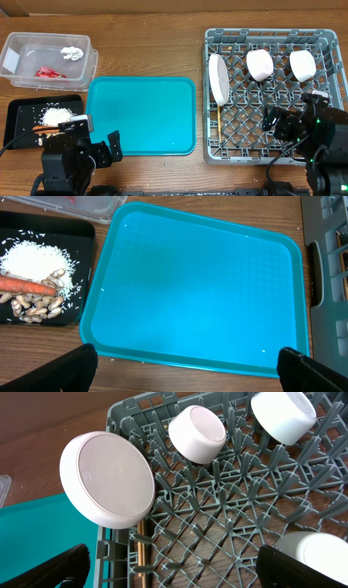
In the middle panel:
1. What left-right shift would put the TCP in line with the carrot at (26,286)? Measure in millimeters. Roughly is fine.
left: 253 mm
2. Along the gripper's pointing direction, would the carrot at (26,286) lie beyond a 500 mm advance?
no
